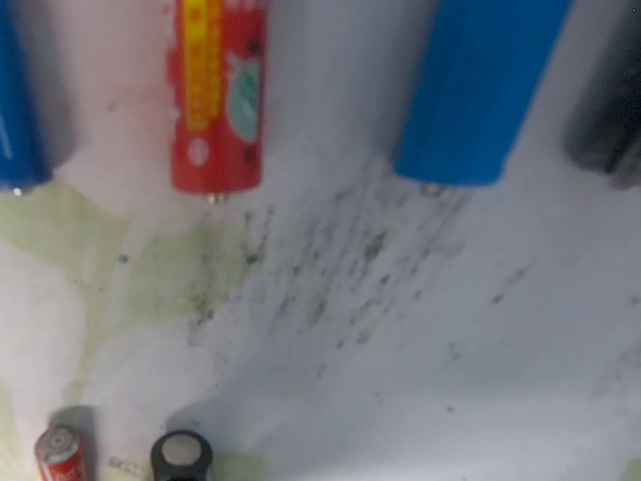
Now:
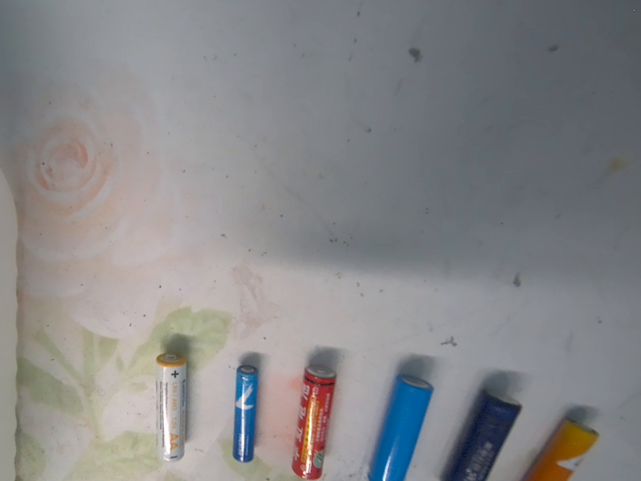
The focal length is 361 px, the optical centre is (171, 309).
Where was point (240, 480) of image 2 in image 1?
[53, 278]
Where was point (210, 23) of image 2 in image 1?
out of view
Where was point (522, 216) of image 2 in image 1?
out of view
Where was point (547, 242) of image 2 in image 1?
out of view
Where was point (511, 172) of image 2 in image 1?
out of view
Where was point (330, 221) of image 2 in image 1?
out of view
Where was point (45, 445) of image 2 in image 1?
out of view
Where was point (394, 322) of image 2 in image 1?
out of view
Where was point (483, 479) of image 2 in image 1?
out of view
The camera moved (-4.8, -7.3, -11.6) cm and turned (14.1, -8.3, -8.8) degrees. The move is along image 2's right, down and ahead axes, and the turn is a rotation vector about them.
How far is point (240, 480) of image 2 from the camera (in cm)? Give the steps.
Match in image 1: (53, 278)
Lens distortion: small, but non-square pixels can throw off triangulation
Depth by eye ~ 18.6 cm
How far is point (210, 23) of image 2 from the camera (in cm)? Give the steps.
Match in image 1: out of view, so can't triangulate
Depth by eye ~ 14.3 cm
